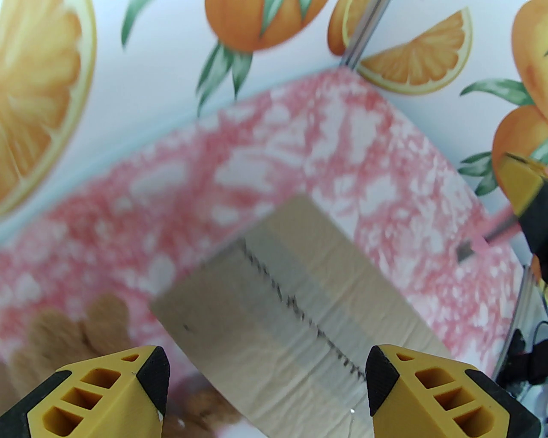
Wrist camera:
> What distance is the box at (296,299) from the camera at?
Approximately 16.6 cm.
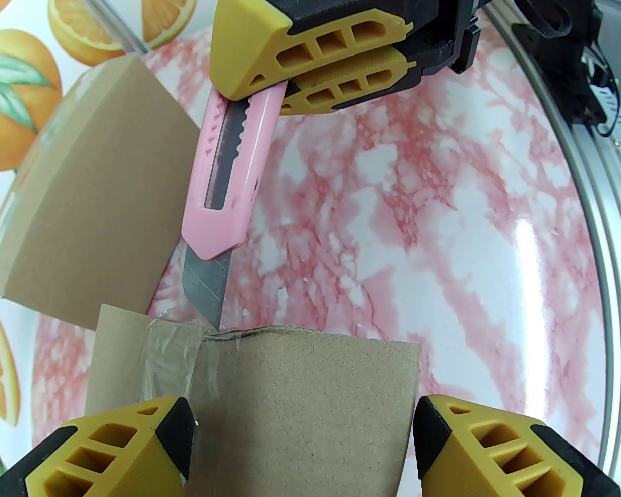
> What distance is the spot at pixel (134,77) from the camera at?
Approximately 23.3 cm.
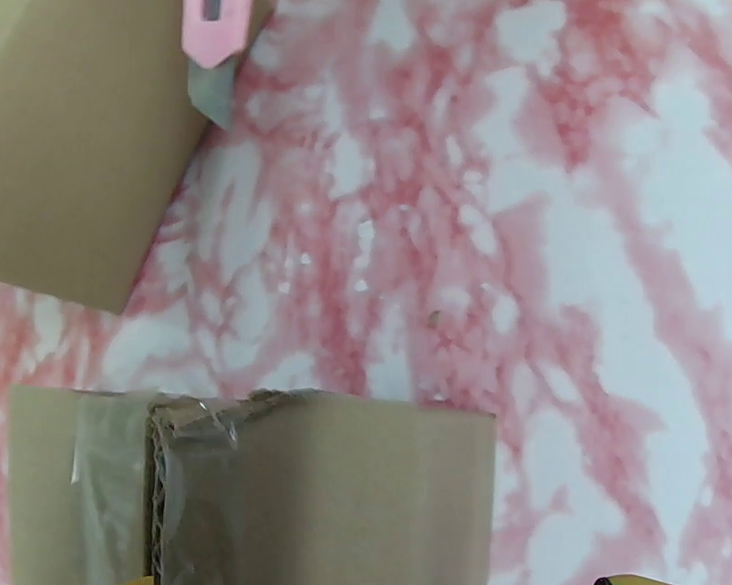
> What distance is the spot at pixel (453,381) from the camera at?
Approximately 29.3 cm.
